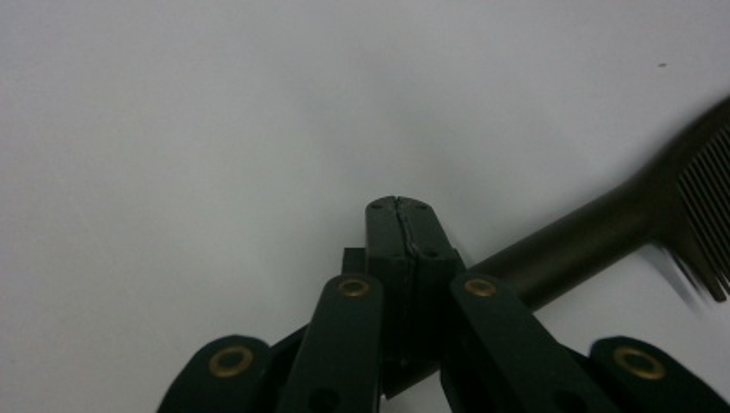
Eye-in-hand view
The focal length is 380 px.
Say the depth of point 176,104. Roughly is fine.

roughly 12 cm

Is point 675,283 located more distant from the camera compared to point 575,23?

no

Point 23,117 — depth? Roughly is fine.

roughly 11 cm

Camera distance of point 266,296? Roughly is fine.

roughly 11 cm

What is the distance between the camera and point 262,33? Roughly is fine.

roughly 13 cm

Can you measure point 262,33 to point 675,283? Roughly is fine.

roughly 15 cm

